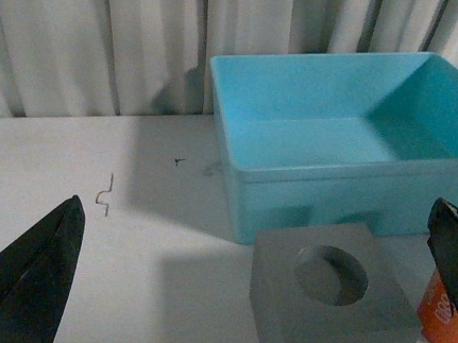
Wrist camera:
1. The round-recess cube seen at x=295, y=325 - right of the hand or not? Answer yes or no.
yes
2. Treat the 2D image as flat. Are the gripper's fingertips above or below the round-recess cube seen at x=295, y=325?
above
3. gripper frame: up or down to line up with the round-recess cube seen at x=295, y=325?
down
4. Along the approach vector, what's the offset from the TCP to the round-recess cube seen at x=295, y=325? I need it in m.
0.084 m
